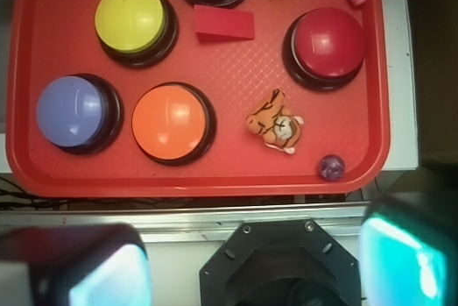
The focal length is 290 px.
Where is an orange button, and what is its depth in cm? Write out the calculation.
Pixel: (169, 115)
Opposite edges: (142, 149), (195, 96)
Size in the image = sqrt((195 - 142)**2 + (149 - 96)**2) = 75 px
Actual size ~ 7.3 cm
Distance = focal length * actual size / size in the image = 290 * 7.3 / 75 = 28.2 cm
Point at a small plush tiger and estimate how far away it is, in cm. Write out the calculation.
Pixel: (272, 121)
Opposite edges: (258, 104), (297, 140)
Size in the image = sqrt((297 - 258)**2 + (140 - 104)**2) = 53 px
Actual size ~ 5.3 cm
Distance = focal length * actual size / size in the image = 290 * 5.3 / 53 = 29.0 cm
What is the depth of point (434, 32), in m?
0.329
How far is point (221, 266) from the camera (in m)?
0.264
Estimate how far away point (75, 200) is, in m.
0.304
